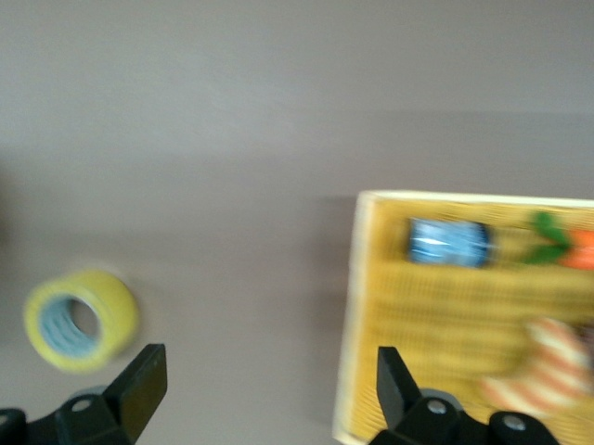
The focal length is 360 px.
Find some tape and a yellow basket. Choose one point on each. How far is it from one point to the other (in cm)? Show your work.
Tape: at (71, 349), depth ≈ 43.1 cm
Yellow basket: at (452, 319), depth ≈ 41.3 cm
Difference across the image ≈ 45.6 cm
Depth difference = 43.1 - 41.3 = 1.8 cm
Distance = √(difference across the image² + depth difference²) = √(45.6² + 1.8²) = 45.6 cm
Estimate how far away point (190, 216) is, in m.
0.434
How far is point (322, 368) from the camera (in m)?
0.440
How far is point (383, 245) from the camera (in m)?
0.392
